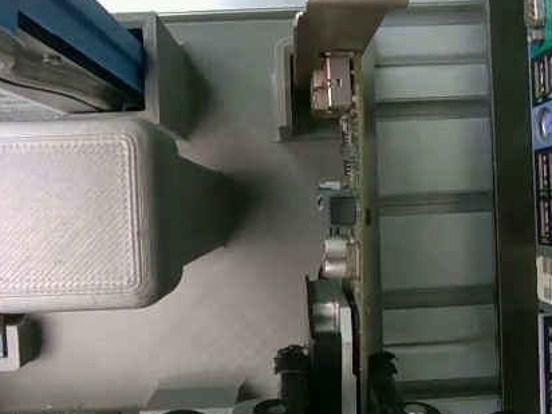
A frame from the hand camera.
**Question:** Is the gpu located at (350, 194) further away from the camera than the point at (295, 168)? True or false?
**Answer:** false

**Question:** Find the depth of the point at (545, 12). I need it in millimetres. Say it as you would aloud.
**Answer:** one hundred eighty-five millimetres

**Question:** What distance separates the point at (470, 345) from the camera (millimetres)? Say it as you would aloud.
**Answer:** two hundred eighteen millimetres

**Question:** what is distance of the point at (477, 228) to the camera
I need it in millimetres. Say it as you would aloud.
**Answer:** two hundred seventeen millimetres

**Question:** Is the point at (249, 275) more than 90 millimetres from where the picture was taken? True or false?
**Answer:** true

